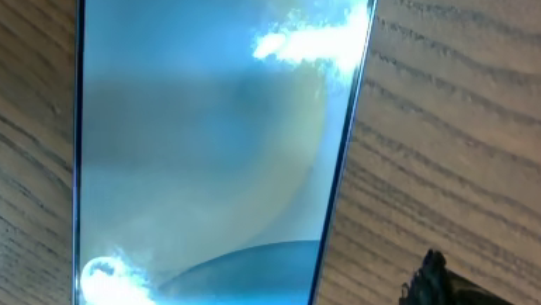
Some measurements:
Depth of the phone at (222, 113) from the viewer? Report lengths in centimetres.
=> 12.2 cm
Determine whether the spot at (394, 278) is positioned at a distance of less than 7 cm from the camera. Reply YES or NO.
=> NO
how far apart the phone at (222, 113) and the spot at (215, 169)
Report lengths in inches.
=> 0.6 in
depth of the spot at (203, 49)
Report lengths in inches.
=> 4.5 in
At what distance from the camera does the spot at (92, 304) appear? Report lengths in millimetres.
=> 136 mm
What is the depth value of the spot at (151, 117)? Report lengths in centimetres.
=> 11.8 cm
